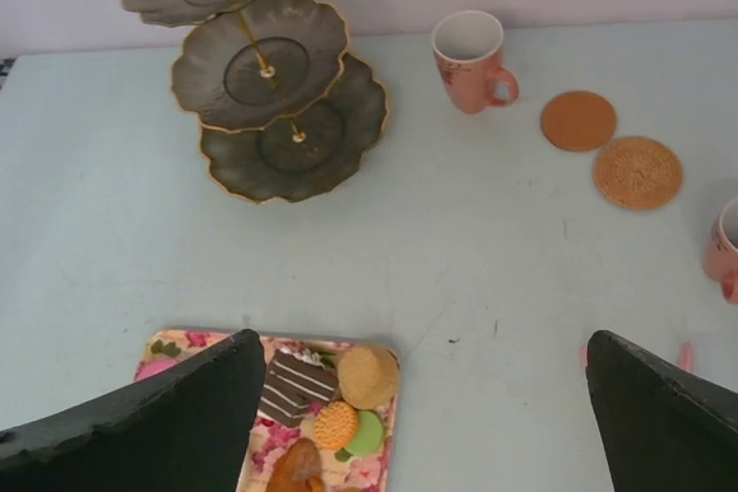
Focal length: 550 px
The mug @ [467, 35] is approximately 7.3cm in width.
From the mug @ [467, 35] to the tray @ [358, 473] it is 50.2cm.
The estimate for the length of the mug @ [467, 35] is 11.0cm.
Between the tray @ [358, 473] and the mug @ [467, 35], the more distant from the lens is the mug.
